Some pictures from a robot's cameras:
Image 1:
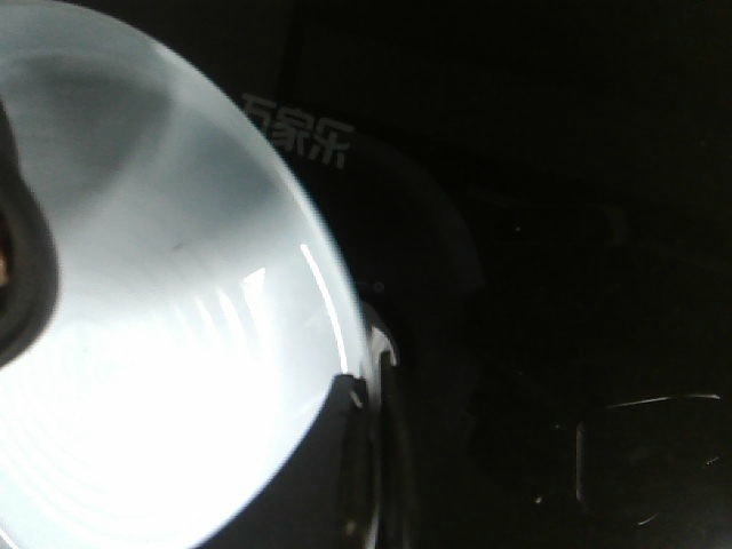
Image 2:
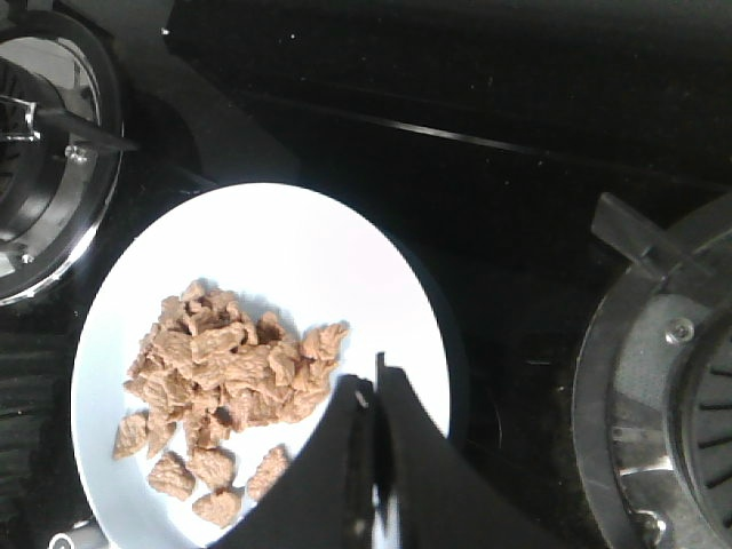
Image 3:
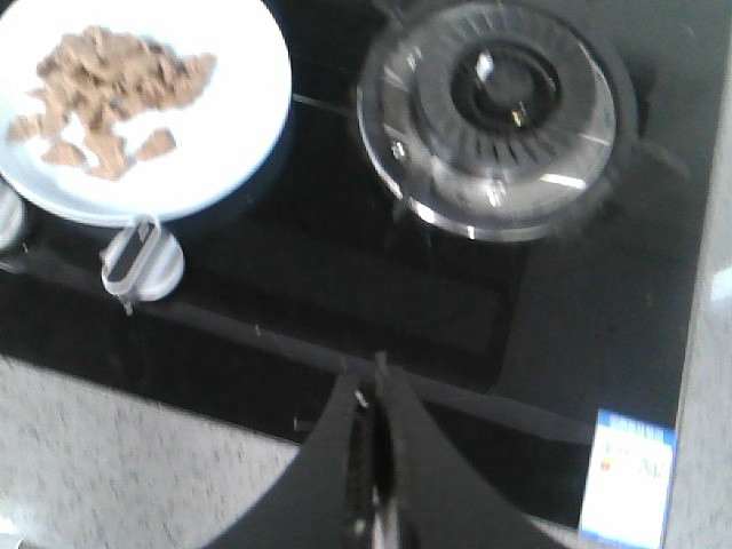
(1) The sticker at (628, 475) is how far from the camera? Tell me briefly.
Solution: About 31.5 cm from the camera.
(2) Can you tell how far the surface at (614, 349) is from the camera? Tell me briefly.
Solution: 33.5 cm, roughly.
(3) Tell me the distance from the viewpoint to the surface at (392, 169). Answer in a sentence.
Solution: I'd say 34.9 cm.
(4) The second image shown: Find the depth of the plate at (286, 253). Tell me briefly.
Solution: About 26.1 cm.
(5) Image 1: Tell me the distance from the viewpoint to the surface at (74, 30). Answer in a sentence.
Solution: It's 11.6 cm away.
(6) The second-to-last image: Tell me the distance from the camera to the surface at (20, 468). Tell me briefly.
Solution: Looks like 30.3 cm.
